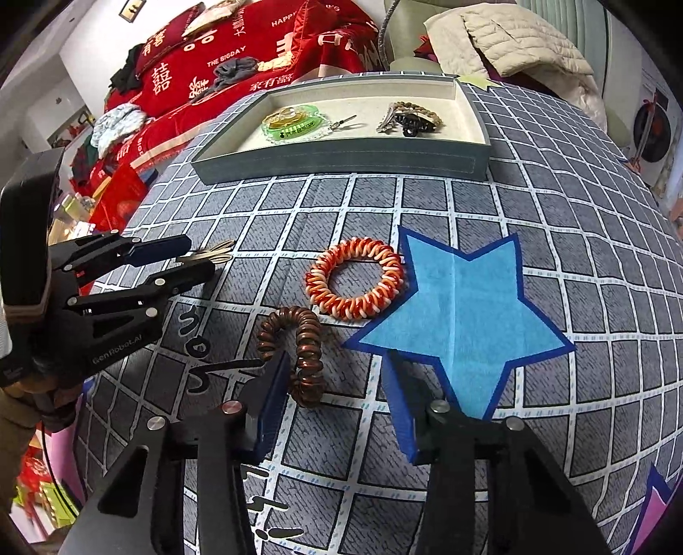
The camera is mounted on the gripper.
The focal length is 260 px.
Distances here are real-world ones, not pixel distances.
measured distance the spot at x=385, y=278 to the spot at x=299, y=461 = 10.7 centimetres.
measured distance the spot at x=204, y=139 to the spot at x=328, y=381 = 42.7 centimetres.
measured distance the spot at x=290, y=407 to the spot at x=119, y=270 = 26.2 centimetres.
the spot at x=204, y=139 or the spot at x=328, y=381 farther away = The spot at x=204, y=139.
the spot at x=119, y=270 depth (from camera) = 22.8 centimetres.
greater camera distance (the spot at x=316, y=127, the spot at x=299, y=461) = The spot at x=316, y=127.
